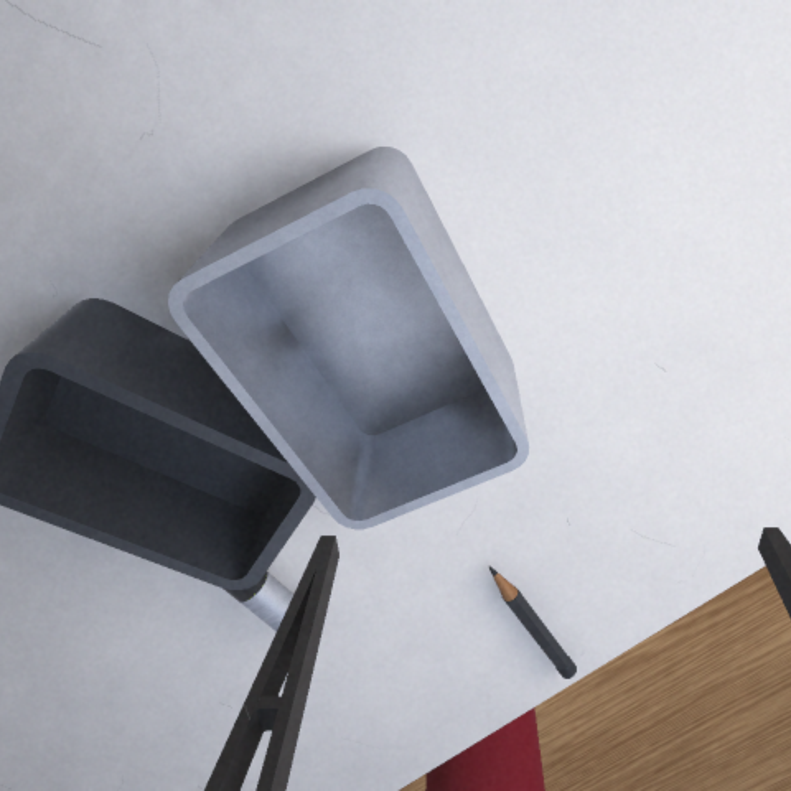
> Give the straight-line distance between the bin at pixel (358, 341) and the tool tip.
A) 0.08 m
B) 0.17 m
B
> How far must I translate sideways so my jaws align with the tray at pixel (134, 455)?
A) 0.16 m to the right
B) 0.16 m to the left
B
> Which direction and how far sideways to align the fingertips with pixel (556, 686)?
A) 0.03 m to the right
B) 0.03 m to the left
A
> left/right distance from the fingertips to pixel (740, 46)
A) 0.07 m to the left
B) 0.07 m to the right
B
